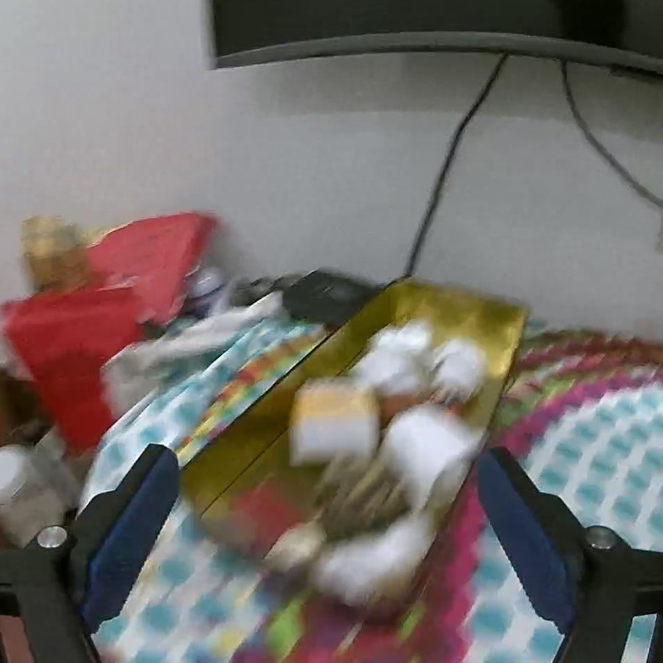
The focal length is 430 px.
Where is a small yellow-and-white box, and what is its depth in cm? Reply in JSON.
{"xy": [334, 422], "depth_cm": 26.0}
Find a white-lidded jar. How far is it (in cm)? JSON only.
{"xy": [4, 477], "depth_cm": 34.4}
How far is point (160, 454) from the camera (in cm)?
10.4
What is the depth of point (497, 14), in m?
0.269
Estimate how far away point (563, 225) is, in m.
0.425
